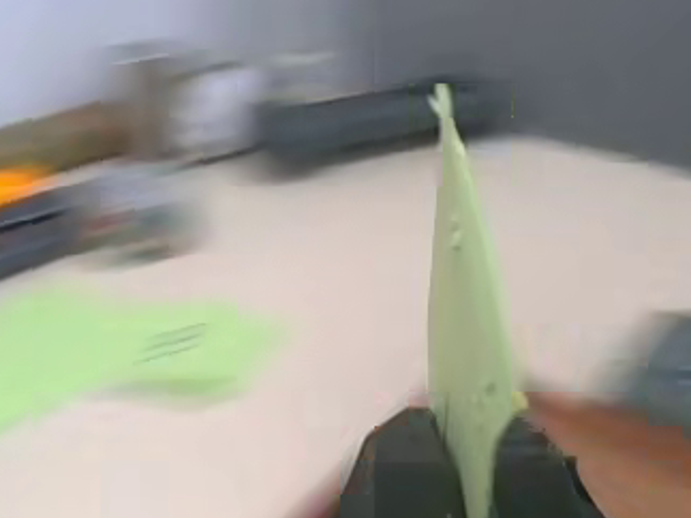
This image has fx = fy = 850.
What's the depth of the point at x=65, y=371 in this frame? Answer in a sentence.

The camera is separated from the point at x=65, y=371 by 15.7 inches.

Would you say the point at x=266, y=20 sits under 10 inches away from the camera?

nope

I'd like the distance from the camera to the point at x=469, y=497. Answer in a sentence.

The estimated depth of the point at x=469, y=497 from the camera is 2.8 inches.

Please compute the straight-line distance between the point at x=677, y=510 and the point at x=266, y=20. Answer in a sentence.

As the crow flies, the point at x=677, y=510 to the point at x=266, y=20 is 25.3 inches.

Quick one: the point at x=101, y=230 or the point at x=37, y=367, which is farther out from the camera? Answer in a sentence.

When the point at x=37, y=367 and the point at x=101, y=230 are compared by camera distance, the farther is the point at x=101, y=230.

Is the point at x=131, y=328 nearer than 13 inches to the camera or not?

nope

